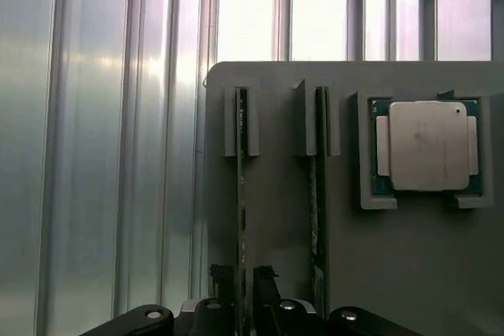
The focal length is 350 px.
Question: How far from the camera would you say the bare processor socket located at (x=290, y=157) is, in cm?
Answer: I don't see any bare processor socket in this image.

Question: Find a grey holder and give the pixel.
Answer: (x=285, y=222)

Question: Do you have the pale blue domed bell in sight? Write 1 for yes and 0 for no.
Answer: 0

Question: Looking at the square silver processor chip, how wide is it, in cm?
Answer: around 3.8 cm

